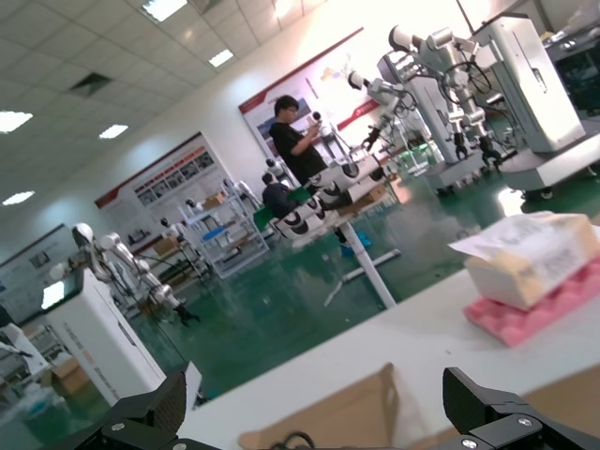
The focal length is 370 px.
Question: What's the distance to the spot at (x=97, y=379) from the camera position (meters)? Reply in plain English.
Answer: Close to 2.05 metres.

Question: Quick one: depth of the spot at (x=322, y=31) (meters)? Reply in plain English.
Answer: I'd say 6.90 metres.

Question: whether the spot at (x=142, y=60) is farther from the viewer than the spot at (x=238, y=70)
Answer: nope

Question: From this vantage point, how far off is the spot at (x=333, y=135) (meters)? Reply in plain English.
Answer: Depth: 6.94 metres.

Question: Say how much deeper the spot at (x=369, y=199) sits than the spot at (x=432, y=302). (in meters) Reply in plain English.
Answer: That's about 1.15 metres.

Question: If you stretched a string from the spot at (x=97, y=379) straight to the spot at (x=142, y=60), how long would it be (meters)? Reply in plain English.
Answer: Around 5.03 metres.

